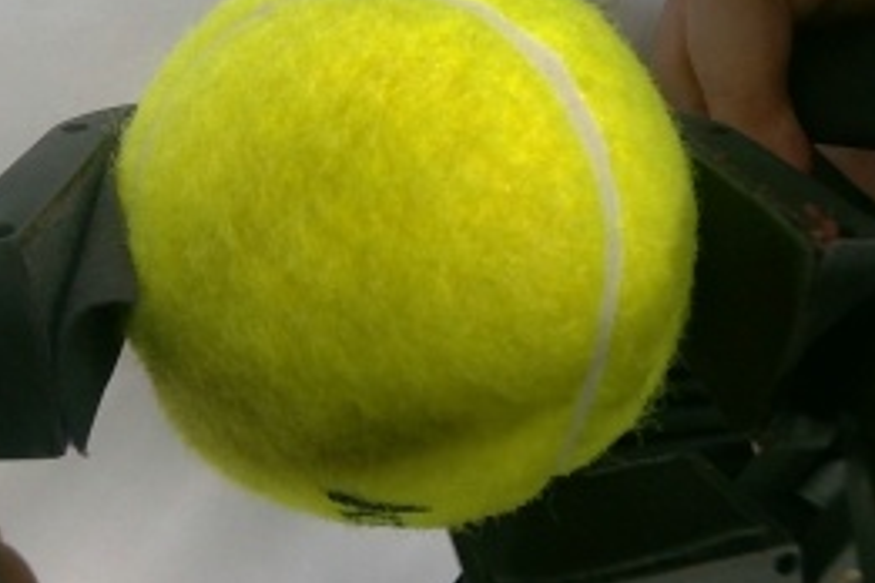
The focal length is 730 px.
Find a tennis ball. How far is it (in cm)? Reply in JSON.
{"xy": [407, 202], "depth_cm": 5.8}
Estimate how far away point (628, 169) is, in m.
0.062
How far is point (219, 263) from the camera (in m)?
0.062
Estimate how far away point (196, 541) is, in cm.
16.9
